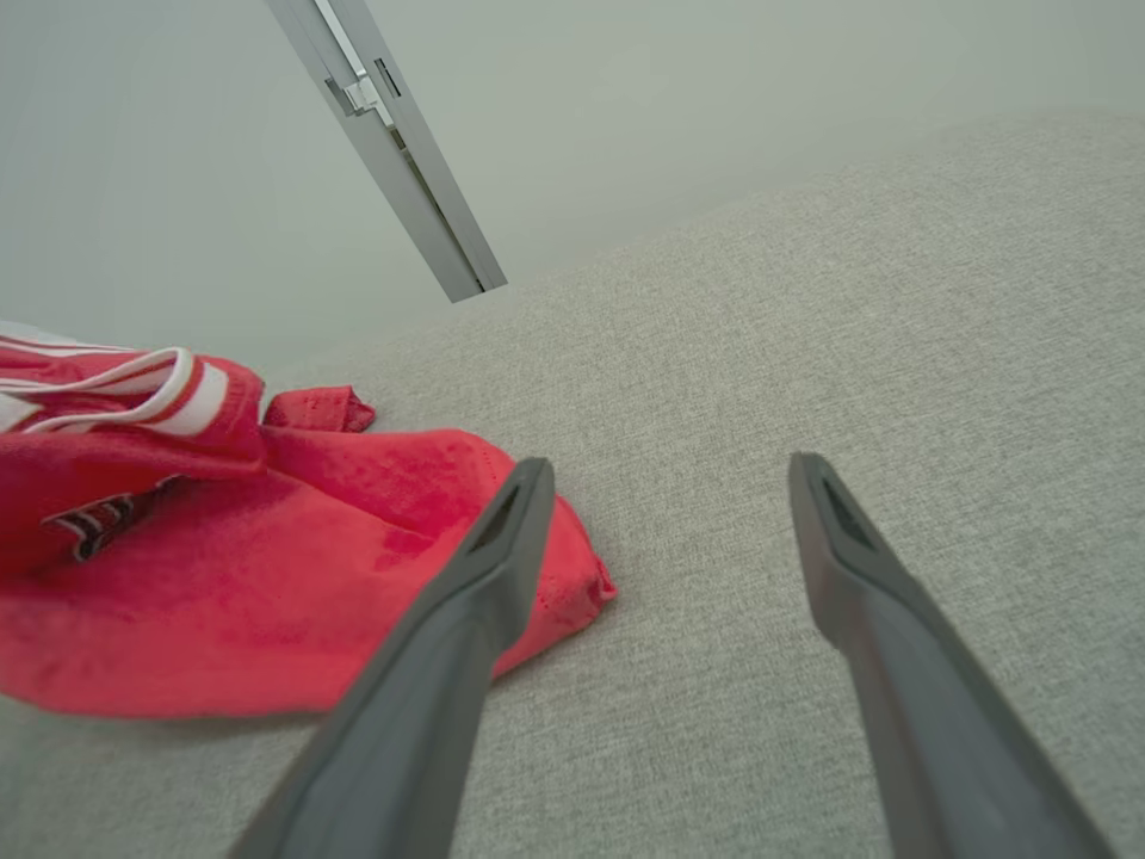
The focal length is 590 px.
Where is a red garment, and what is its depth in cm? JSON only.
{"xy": [131, 592], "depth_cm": 19.5}
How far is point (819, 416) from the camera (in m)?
0.213
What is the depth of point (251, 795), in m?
0.171
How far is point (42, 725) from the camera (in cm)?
21.6
